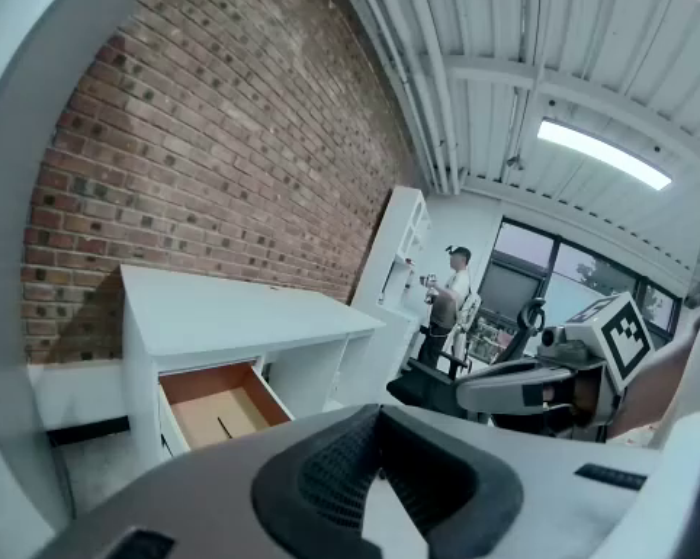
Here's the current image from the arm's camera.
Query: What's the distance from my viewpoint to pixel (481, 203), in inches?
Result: 112.0
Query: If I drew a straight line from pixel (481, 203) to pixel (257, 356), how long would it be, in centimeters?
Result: 342.2
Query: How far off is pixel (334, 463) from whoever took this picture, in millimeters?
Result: 66
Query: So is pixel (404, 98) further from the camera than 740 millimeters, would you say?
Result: yes
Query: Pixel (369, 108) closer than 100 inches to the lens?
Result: yes
